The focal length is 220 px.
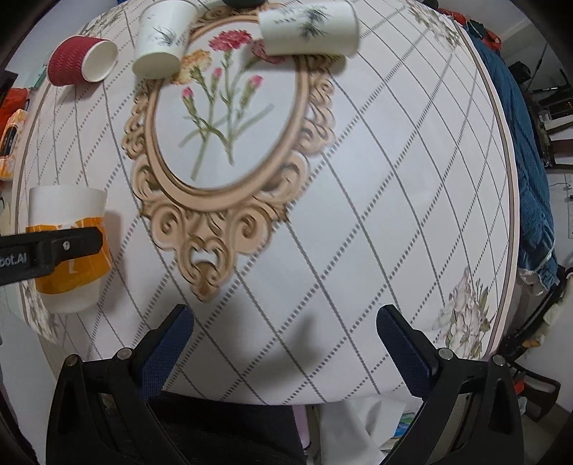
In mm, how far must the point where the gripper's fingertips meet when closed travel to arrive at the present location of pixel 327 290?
71

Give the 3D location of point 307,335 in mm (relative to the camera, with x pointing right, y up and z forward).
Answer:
(21, -86, 192)

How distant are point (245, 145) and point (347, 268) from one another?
14.0cm

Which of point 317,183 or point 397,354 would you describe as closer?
point 397,354

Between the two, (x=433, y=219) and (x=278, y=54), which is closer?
(x=278, y=54)

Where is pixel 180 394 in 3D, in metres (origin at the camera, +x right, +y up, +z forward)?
(-0.119, -0.174, 0.189)

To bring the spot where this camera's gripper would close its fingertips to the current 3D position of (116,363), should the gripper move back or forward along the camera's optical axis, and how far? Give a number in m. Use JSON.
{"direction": "back", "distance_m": 0.074}

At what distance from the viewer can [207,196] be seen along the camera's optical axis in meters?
0.178

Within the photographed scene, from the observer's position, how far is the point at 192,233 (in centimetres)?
18.0

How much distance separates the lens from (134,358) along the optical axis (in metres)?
0.060

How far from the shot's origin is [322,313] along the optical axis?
0.191 m

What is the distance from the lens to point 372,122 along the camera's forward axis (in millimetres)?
181

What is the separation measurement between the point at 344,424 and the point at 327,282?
537mm

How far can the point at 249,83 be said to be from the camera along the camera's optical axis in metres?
0.172

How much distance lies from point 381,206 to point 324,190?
0.184 feet

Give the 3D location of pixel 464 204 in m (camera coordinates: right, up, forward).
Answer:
(0.211, 0.045, 0.193)

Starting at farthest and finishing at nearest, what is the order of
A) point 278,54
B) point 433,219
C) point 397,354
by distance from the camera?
point 433,219, point 278,54, point 397,354

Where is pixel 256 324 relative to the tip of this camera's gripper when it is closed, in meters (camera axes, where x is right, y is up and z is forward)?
(-0.026, -0.037, 0.059)

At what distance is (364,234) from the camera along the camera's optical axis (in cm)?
18.8

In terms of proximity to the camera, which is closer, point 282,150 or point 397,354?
point 397,354

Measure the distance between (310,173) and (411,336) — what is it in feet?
0.487

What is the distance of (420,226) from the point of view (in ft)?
0.627

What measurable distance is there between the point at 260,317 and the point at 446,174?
0.808 feet

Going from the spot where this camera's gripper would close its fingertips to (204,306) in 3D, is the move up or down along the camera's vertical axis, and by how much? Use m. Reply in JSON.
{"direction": "down", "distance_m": 0.021}

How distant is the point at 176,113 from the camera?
171 mm

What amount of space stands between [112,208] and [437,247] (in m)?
0.340

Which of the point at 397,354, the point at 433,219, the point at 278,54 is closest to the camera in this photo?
the point at 397,354
